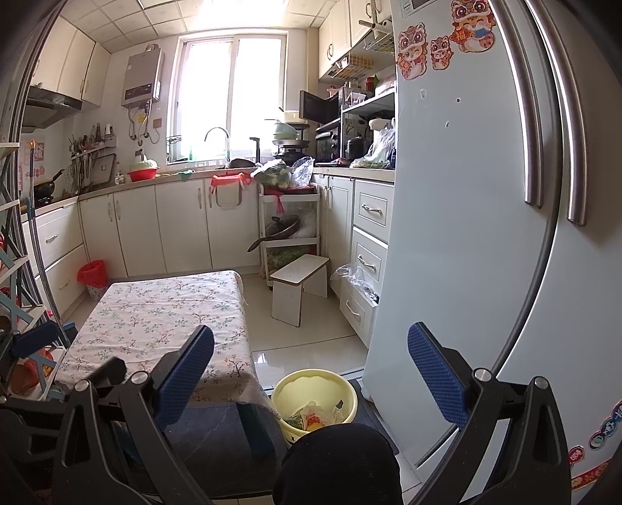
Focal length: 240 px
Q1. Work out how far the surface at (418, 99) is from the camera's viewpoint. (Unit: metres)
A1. 0.371 metres

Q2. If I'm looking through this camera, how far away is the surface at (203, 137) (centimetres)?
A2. 178.2 centimetres

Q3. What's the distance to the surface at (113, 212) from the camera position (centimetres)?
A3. 125.3 centimetres

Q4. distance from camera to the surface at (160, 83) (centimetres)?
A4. 136.4 centimetres

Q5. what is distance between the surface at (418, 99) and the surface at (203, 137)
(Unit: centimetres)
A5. 200.3 centimetres

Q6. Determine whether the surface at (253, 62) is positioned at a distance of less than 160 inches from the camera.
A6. Yes

